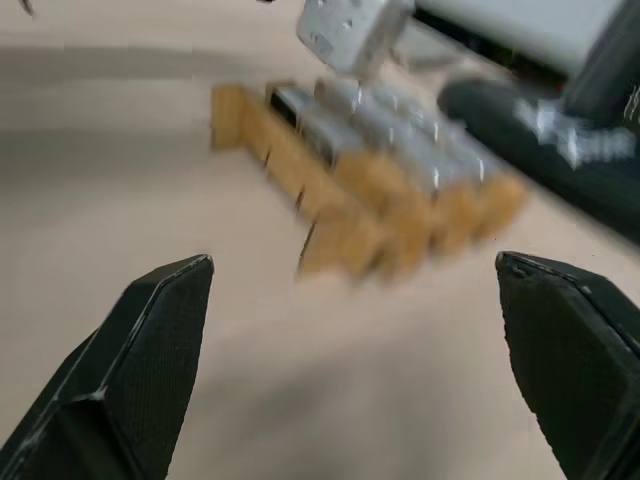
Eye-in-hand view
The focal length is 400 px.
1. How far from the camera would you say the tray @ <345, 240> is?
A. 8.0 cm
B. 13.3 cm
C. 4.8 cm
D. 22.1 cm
D
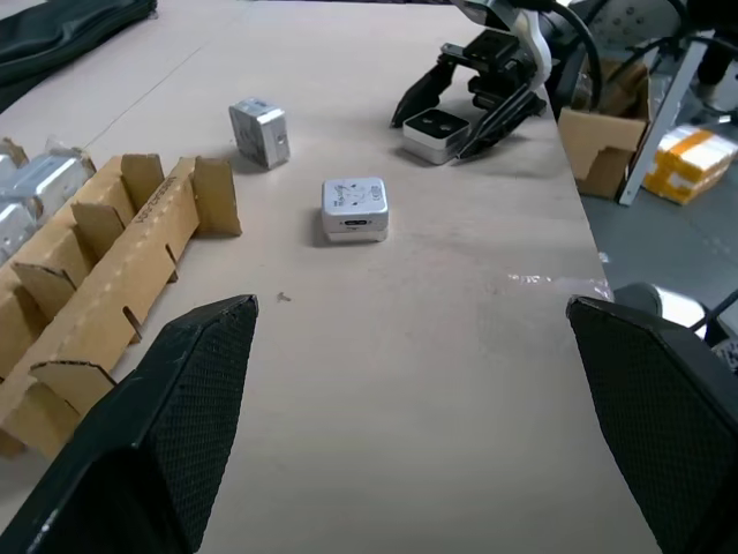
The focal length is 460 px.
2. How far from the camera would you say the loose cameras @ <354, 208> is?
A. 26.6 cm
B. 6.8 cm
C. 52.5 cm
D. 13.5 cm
A
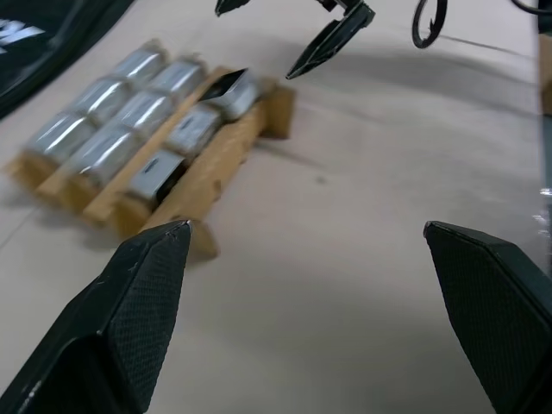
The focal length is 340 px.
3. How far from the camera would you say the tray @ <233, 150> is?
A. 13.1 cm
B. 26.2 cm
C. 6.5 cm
B
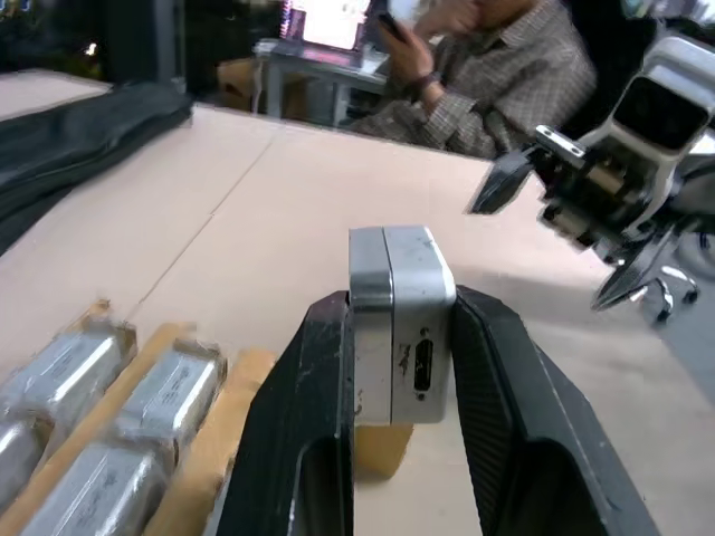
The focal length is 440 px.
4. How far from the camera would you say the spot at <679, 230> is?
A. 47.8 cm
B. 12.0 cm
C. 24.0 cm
C
